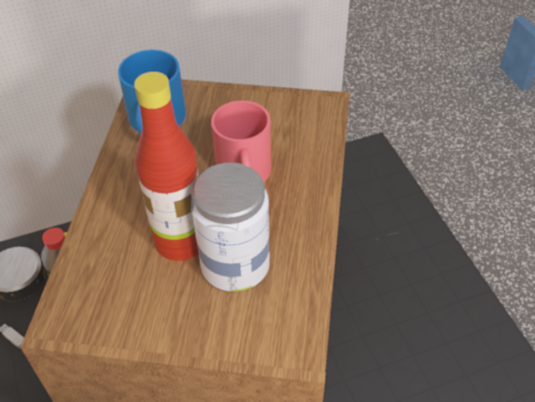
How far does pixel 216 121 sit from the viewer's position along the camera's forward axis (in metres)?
0.806

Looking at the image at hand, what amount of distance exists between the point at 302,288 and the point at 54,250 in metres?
0.422

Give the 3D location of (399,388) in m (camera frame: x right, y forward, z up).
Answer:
(0.186, 0.971, -0.265)

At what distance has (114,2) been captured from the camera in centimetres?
112.9

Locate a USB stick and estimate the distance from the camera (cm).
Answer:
(12, 335), 102.5 cm

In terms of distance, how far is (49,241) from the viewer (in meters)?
0.976

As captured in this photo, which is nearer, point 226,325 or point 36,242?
point 226,325

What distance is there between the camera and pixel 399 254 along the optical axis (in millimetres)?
1120

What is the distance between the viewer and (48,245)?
0.977m

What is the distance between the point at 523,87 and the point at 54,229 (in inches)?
73.57

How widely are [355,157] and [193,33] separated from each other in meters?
0.369

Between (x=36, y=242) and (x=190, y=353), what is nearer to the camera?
(x=190, y=353)

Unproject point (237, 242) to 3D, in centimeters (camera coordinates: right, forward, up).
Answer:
(-2.9, 66.8, -4.0)

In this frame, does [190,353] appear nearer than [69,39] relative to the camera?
Yes

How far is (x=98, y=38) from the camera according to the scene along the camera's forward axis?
1.168 metres

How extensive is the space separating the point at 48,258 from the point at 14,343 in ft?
0.470

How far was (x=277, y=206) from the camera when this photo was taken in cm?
81.5

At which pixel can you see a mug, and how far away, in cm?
[242,126], 84.3 cm

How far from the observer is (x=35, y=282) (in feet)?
3.505
